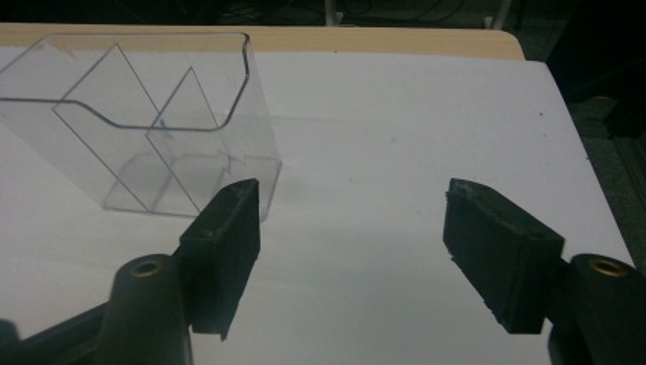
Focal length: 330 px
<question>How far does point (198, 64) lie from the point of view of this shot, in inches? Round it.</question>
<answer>8in.</answer>
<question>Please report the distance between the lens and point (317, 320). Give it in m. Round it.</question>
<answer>0.18m.</answer>
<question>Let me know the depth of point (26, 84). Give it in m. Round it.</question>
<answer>0.19m.</answer>
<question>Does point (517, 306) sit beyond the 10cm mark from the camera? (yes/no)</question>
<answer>No.</answer>
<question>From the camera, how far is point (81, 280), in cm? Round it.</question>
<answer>21cm.</answer>
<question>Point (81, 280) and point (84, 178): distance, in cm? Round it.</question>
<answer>7cm.</answer>
